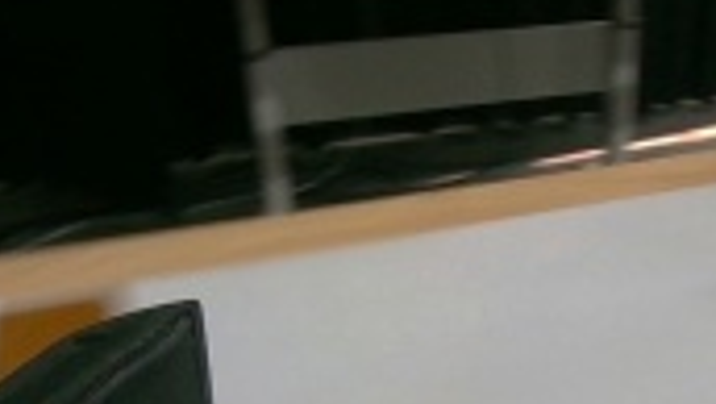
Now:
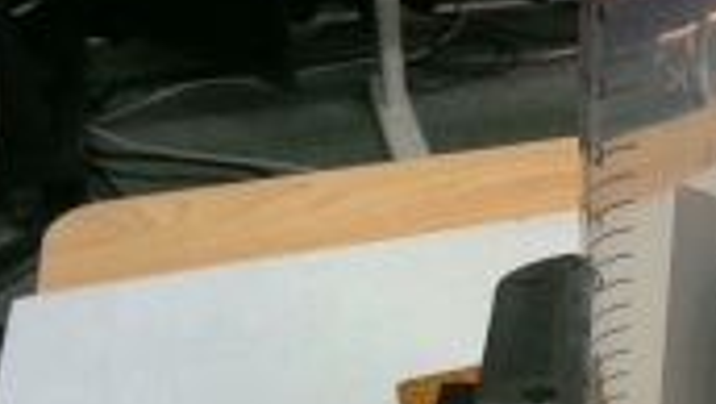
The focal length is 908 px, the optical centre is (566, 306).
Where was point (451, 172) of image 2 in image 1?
[213, 238]
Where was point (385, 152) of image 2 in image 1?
hidden
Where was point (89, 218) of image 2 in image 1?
out of view
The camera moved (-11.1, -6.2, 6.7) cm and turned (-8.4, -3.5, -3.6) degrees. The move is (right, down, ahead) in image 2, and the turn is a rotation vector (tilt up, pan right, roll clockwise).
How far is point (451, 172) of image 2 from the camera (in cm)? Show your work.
Match in image 1: (213, 238)
Lens distortion: small
With the camera's turn undone = (213, 238) rotated by (8.4, 3.5, 3.6) degrees = (277, 84)
Parallax in x = 277 − 451 = -174 px
Pixels from centre = 277 − 566 = -289 px
Depth = (focal length × move right − pixels from centre × move ahead) / parallax = (908 × (-11.1) − (-289) × 6.7) / (-174) = (-10078.8 − (-1936.3)) / (-174) = -8142.5 / (-174) = 46.8 cm
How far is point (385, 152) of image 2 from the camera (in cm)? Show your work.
Match in image 1: hidden, so can't triangulate
Depth by eye ≈ 168.6 cm
